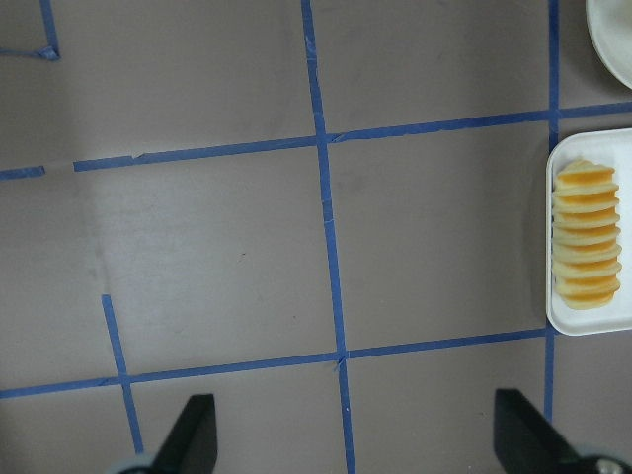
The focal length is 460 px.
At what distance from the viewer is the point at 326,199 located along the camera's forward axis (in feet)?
1.57

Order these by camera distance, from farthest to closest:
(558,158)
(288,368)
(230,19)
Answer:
(288,368) > (558,158) > (230,19)

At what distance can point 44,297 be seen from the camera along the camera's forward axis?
1.608ft

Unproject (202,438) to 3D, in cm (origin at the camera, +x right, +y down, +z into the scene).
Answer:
(-3.3, 5.7, 13.0)

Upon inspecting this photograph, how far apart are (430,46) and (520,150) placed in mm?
141

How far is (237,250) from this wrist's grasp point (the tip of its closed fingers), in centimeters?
34.3

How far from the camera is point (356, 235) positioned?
0.49m

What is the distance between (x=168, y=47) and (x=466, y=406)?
1.657ft

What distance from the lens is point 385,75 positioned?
0.45 meters

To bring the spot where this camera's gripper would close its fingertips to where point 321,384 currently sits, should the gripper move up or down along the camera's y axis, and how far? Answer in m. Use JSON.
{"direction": "down", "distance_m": 0.111}

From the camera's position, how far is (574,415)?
547 millimetres

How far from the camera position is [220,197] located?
0.47 meters

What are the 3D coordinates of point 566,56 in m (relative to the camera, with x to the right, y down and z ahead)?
(0.246, -0.179, 0.454)

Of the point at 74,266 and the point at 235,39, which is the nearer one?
the point at 235,39

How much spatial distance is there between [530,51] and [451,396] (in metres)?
0.38

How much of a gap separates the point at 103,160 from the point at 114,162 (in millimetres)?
11

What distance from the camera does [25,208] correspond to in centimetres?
46.7

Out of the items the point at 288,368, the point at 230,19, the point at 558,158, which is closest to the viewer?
the point at 230,19

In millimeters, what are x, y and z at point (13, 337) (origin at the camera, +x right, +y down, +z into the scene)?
(-333, 110, 500)

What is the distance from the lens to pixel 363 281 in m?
0.50

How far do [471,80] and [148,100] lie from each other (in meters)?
0.32

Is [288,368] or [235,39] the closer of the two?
[235,39]

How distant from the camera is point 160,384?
0.52 metres

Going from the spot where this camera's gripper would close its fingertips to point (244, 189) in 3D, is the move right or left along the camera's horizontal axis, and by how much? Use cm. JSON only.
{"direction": "left", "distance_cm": 8.7}

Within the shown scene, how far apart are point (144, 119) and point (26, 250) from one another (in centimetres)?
18.7

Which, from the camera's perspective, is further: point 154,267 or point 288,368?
point 288,368

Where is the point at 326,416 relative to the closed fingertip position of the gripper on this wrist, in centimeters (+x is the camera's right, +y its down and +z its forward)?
(-0.2, 15.1, 37.5)
